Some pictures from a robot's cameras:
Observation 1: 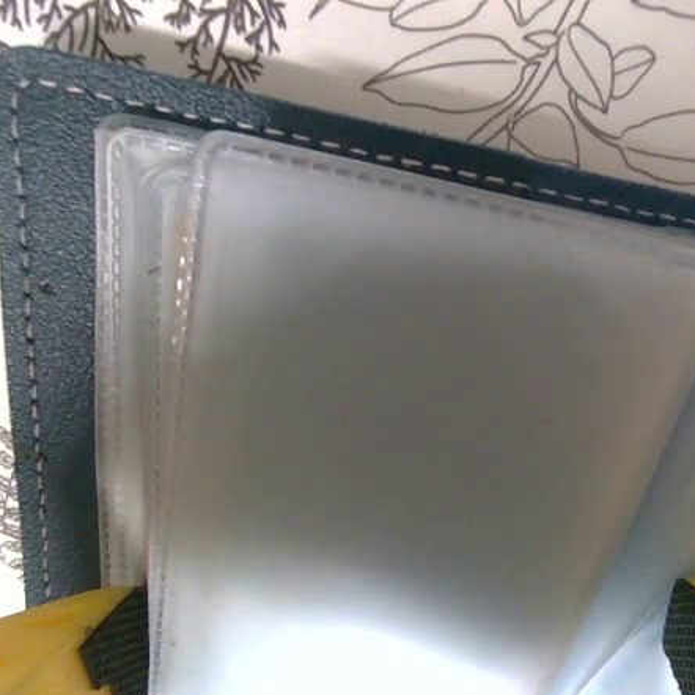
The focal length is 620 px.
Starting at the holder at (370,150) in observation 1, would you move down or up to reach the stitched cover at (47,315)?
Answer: Down
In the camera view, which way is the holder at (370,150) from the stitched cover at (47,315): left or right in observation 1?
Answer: Right
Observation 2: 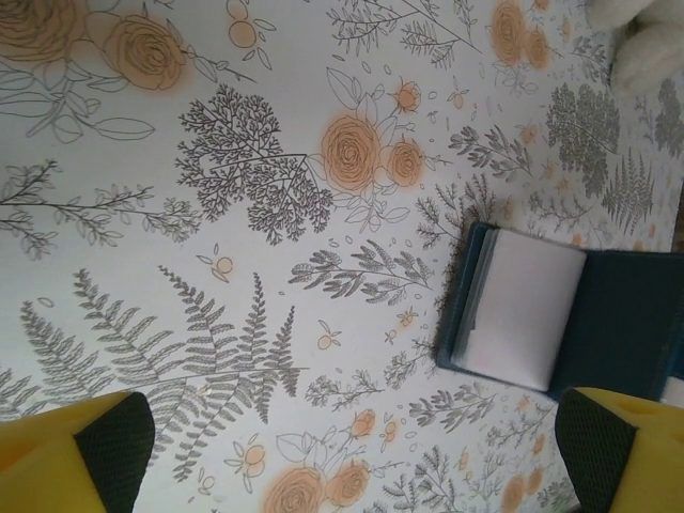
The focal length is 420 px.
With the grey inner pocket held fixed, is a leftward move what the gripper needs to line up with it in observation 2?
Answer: No
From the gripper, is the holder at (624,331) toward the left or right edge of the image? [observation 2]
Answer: Right
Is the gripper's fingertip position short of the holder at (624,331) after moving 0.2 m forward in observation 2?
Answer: No
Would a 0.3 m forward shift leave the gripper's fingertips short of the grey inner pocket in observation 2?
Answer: No
